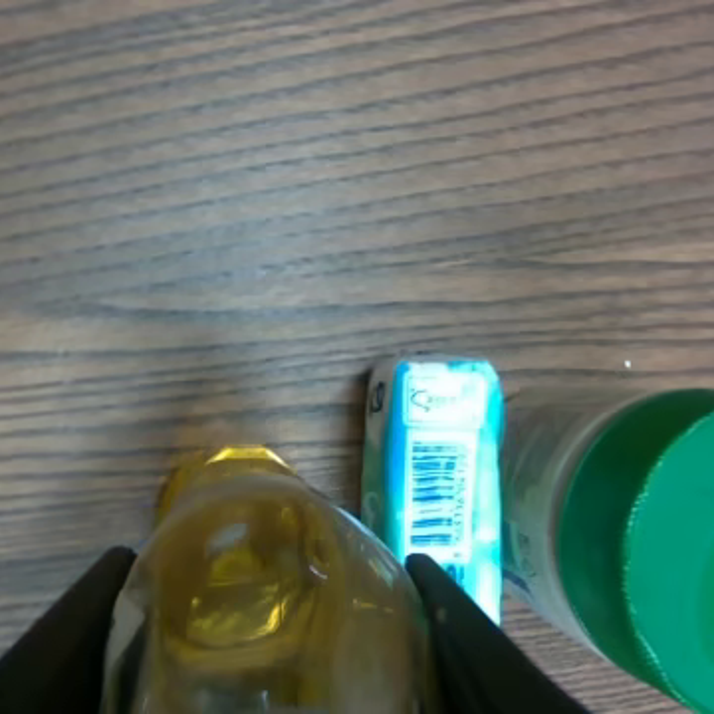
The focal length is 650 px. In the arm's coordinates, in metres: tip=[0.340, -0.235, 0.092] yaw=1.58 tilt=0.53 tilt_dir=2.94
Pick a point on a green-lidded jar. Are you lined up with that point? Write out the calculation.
Green-lidded jar: at (705, 498)
Where the gripper would land: (222, 490)
Error right in the picture ~ 0.087 m
Error up in the picture ~ 0.010 m
Picture right, in the arm's axes = (cos(yaw), sin(yaw)) = (cos(1.58), sin(1.58)) = (-0.009, 1.000)
Picture up, in the arm's axes = (-sin(yaw), cos(yaw)) = (-1.000, -0.009)
Move = error right * picture right + error up * picture up = 0.087 * (-0.009, 1.000) + 0.010 * (-1.000, -0.009) = (-0.011, 0.087) m
New position = tip + move = (0.340, -0.235) + (-0.011, 0.087) = (0.329, -0.148) m
Distance to move = sqrt((-0.011)**2 + 0.087**2) = 0.088 m
Lined up (within 0.02 m)? 0.088 >= 0.02, so no
